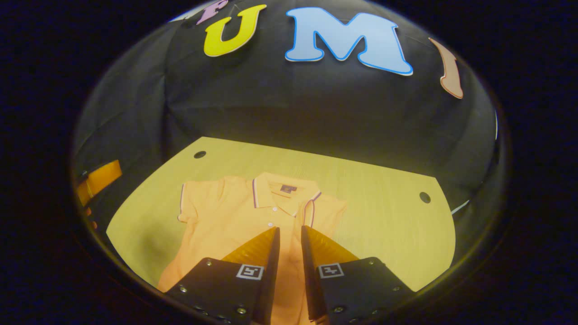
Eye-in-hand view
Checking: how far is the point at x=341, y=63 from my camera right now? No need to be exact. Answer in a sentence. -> The estimated depth of the point at x=341, y=63 from the camera is 11 inches.
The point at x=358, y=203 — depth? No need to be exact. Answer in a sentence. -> The scene depth at the point at x=358, y=203 is 13 inches.
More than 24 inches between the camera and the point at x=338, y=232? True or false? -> False.
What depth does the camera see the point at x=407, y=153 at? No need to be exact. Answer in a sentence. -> Measured from the camera, the point at x=407, y=153 is 15 inches away.
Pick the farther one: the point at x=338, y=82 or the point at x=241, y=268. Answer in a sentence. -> Given the point at x=338, y=82 and the point at x=241, y=268, the farther one from the lens is the point at x=338, y=82.
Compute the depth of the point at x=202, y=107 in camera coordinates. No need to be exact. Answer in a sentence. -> The point at x=202, y=107 appears at a camera distance of 21 inches.
